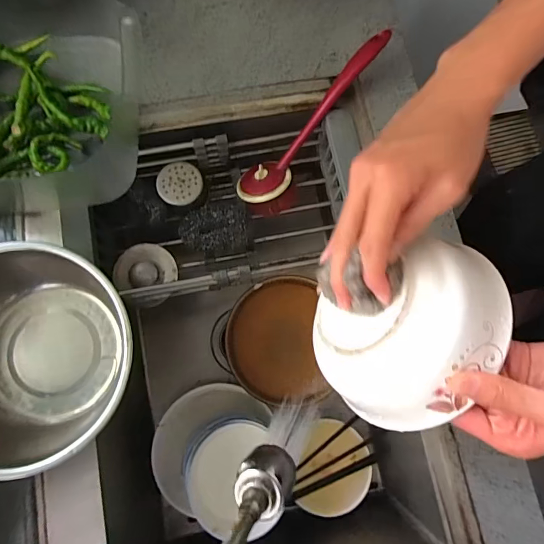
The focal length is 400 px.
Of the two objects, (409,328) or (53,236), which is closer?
(409,328)

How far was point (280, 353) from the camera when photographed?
0.564m

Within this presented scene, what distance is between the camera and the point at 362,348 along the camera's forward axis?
11.39 inches

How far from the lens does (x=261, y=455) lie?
1.188ft

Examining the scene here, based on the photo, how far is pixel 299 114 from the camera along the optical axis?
1.720 feet

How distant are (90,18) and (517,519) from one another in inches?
30.41

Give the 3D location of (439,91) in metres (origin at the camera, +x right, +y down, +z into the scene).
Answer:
(0.114, -0.123, 0.271)

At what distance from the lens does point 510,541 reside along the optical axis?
1.414 feet

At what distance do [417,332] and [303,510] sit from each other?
0.398 metres

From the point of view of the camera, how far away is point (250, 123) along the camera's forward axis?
1.709 feet

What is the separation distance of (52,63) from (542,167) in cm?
66.2

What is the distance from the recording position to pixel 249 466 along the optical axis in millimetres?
336

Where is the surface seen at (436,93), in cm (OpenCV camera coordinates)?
(11.2, -12.1, 27.1)

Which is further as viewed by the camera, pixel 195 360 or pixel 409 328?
pixel 195 360

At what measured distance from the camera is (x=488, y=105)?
0.834 feet

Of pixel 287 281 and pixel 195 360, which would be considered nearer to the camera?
pixel 287 281

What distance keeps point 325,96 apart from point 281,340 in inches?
13.10

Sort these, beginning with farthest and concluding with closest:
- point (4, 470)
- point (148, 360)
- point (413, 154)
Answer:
point (148, 360) > point (4, 470) > point (413, 154)

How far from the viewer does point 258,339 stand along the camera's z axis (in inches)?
22.21

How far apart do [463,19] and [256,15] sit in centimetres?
45.8

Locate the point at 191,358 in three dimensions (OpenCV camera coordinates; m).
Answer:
(-0.145, 0.156, 0.719)

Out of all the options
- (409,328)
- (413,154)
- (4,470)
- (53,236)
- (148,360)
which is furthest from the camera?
(148,360)

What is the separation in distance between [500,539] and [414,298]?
345mm
